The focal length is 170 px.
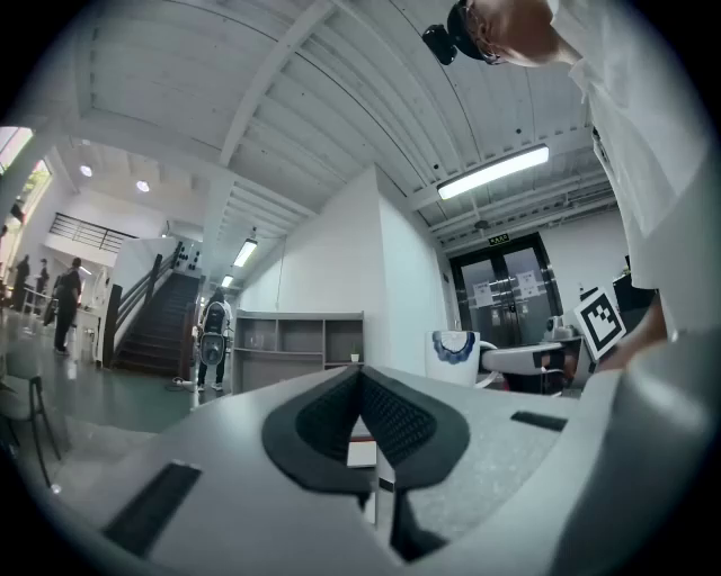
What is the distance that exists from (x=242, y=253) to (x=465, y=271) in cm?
444.3

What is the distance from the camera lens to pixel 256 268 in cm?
401.7

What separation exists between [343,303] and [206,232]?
2.814 meters

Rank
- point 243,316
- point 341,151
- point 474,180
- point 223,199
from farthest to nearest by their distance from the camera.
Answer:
point 223,199, point 341,151, point 474,180, point 243,316

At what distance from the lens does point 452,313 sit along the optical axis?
9.331 ft

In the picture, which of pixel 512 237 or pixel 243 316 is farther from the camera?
pixel 512 237

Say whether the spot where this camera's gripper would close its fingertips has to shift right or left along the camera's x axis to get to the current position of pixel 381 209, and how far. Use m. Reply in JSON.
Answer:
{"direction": "right", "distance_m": 0.181}

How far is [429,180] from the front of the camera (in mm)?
1871

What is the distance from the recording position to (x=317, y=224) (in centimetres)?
215.7

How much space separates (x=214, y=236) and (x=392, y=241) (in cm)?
305.8

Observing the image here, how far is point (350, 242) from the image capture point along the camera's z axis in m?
1.573

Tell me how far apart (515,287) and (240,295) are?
718.8cm

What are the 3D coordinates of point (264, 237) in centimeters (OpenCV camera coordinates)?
(-182.0, -88.7, 291.5)

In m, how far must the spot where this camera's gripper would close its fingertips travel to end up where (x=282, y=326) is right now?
1.165

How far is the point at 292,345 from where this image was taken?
1.126 metres

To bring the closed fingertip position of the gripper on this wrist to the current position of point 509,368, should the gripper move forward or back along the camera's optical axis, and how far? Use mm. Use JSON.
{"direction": "forward", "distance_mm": 43}

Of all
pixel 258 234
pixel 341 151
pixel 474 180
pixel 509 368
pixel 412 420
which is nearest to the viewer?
pixel 412 420

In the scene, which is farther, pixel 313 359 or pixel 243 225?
pixel 243 225

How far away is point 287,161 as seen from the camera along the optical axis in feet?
5.053

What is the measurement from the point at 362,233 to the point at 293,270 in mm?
1299

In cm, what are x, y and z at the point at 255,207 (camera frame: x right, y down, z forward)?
(-156.1, -115.0, 216.7)

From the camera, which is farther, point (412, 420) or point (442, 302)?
point (442, 302)

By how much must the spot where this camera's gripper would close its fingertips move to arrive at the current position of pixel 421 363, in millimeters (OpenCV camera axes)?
(531, 643, 1244)

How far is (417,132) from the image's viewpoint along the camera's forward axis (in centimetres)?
128.3

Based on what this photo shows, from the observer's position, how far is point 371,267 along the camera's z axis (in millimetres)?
1330

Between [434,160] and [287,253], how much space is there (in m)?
2.453

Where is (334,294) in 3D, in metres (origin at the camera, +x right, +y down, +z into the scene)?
(-0.244, 0.091, 1.570)
